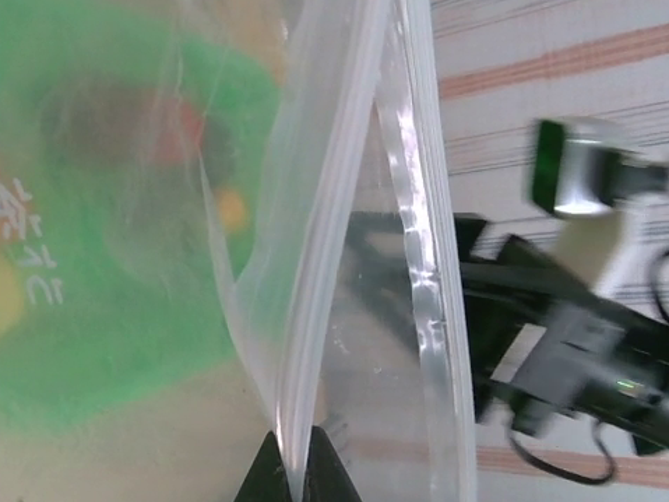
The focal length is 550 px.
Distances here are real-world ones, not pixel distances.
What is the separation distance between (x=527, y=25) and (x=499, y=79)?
0.072m

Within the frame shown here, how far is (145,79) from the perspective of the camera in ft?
0.981

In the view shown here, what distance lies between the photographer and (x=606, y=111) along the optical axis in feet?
2.313

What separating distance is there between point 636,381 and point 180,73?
0.925 feet

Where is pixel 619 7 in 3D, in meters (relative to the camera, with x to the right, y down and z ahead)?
(0.343, -0.294, 0.692)

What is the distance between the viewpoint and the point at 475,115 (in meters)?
0.766

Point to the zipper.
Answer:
[421, 281]

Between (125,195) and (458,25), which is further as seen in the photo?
(458,25)

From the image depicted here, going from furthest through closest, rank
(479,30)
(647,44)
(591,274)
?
1. (479,30)
2. (647,44)
3. (591,274)

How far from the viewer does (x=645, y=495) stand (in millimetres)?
714

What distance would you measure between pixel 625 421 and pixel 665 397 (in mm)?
21

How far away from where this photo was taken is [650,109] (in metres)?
0.688

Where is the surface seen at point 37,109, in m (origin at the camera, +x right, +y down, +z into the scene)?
(-0.160, -0.076, 0.280)

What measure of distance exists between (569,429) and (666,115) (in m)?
0.412

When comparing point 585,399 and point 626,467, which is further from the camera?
point 626,467

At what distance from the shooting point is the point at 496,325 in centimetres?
27.7

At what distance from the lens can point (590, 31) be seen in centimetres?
70.6

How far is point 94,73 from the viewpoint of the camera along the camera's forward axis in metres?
0.291
